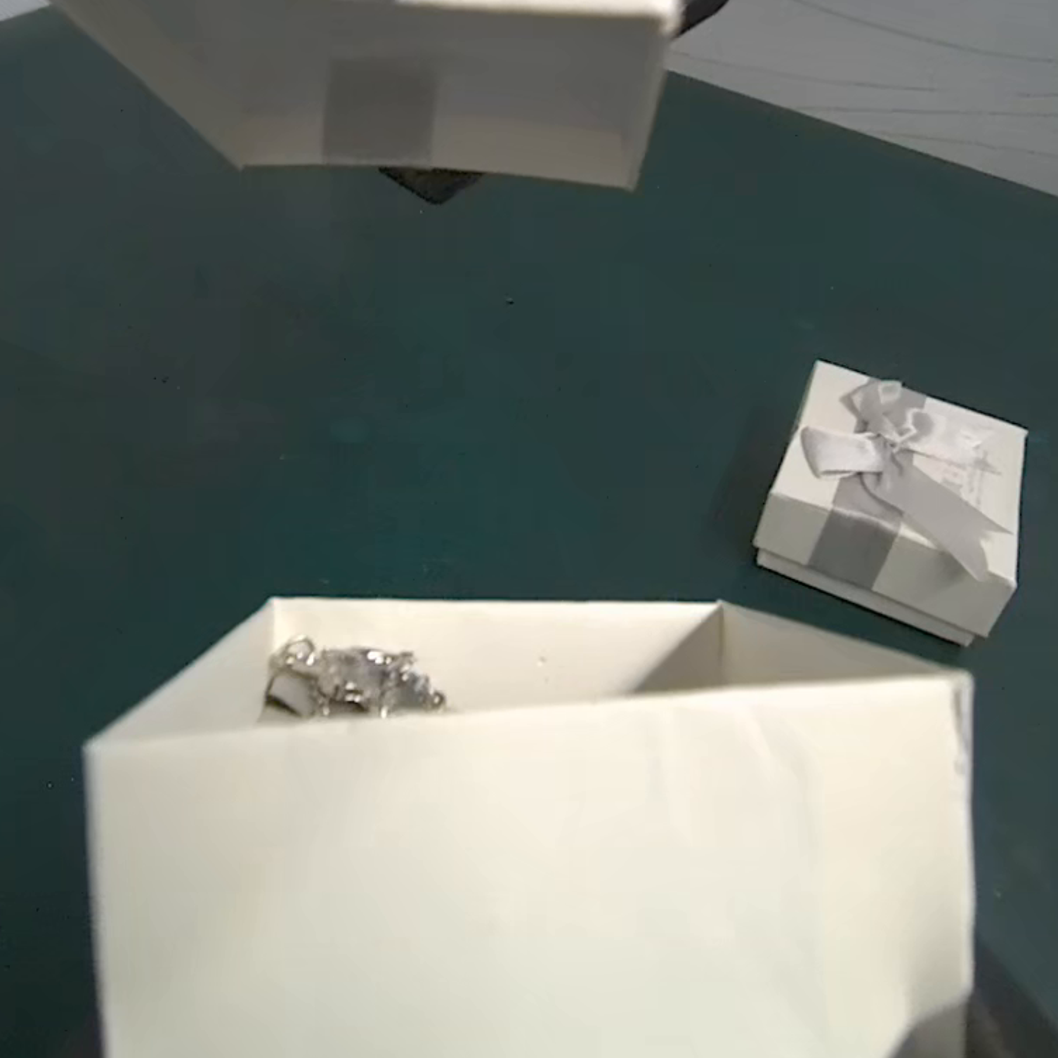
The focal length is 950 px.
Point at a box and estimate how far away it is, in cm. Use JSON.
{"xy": [588, 901], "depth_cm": 6.4}
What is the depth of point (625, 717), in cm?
6.7
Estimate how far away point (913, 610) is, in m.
0.300
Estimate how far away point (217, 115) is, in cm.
14.2
